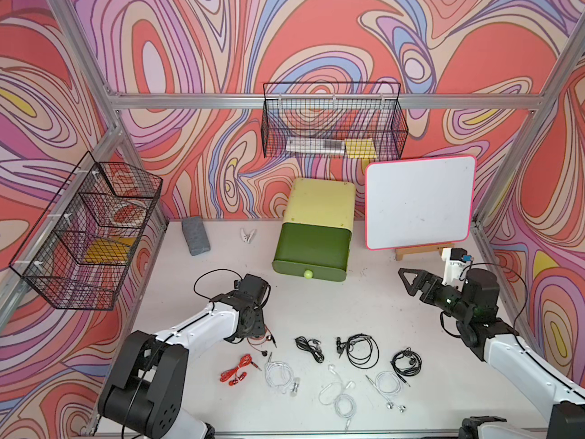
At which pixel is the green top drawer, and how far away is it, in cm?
(314, 251), 94.0 cm
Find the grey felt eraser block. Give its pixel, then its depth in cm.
(193, 228), 116.6 cm
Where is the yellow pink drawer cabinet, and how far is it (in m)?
(314, 201), 0.973 m
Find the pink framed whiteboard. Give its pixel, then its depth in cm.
(416, 202), 102.7 cm
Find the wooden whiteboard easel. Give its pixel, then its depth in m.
(399, 253), 1.076 m
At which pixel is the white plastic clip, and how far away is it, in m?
(244, 238), 1.142 m
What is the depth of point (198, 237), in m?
1.140
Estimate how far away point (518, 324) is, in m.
0.983
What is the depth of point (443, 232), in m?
1.081
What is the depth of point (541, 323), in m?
0.949
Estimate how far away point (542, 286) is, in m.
0.938
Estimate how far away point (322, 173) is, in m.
1.120
